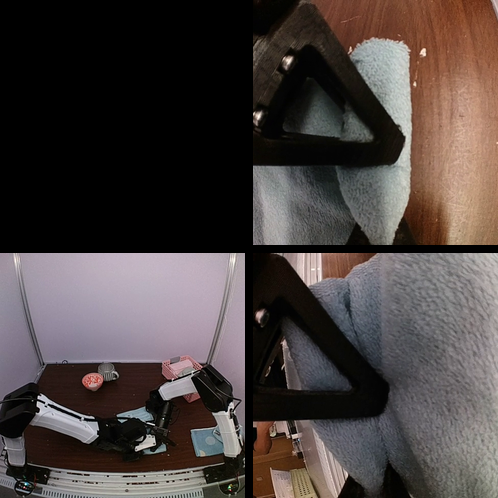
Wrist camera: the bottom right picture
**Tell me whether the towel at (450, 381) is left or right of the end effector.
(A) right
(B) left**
A

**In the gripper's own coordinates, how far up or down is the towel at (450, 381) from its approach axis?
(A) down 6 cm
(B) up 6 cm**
B

